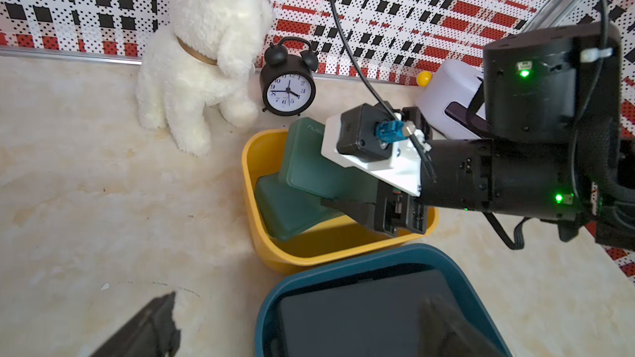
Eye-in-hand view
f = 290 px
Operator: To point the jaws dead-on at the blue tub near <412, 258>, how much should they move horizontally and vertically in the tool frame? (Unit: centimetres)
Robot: To center the blue tub near <412, 258> on the tool axis, the gripper moves 13.4 cm right and 16.9 cm down.
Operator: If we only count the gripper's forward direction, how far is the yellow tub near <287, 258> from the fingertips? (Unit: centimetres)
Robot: The yellow tub near <287, 258> is 13.8 cm ahead.
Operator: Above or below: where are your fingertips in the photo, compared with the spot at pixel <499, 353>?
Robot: In the photo, the fingertips are above the spot at pixel <499, 353>.
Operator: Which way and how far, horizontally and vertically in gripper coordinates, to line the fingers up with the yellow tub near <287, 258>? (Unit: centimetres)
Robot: The gripper should go 0.6 cm left and 12.5 cm down.
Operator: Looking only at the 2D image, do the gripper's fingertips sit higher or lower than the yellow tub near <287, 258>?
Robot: The gripper's fingertips are lower in the 2D image.
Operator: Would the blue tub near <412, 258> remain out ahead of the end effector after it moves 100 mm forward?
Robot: Yes.
